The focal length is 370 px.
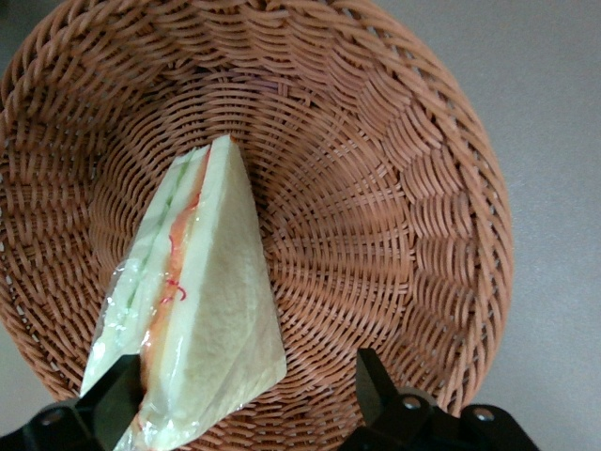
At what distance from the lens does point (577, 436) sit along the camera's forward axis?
0.222 metres

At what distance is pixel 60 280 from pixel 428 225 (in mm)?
235

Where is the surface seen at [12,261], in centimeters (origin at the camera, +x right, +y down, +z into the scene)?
(-17.8, 1.9, 22.2)

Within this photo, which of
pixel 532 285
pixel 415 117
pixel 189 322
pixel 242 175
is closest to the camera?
pixel 189 322

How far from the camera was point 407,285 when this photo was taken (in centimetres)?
21.2

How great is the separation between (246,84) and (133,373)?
155 mm

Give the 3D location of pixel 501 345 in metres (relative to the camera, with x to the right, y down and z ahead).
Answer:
(0.121, 0.070, 0.219)

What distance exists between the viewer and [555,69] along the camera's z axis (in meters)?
0.182

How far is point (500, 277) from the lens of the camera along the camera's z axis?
6.34 inches

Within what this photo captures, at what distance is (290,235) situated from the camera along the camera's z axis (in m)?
0.220

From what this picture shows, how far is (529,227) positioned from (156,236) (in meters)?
0.195

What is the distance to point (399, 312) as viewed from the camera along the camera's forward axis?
21.7 centimetres

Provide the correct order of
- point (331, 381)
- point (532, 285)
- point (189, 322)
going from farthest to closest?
point (331, 381), point (532, 285), point (189, 322)

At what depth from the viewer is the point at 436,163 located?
165mm

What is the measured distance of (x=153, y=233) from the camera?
162mm

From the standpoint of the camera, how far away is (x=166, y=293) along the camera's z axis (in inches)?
5.63

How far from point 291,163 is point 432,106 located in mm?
86

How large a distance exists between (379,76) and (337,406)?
0.634 feet

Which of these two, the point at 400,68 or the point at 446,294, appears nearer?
the point at 400,68

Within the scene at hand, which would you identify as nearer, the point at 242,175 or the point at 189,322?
the point at 189,322

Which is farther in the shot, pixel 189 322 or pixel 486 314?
pixel 486 314

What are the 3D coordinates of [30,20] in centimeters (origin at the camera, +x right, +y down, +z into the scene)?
(-18.0, -13.9, 24.1)

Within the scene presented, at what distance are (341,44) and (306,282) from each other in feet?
0.429
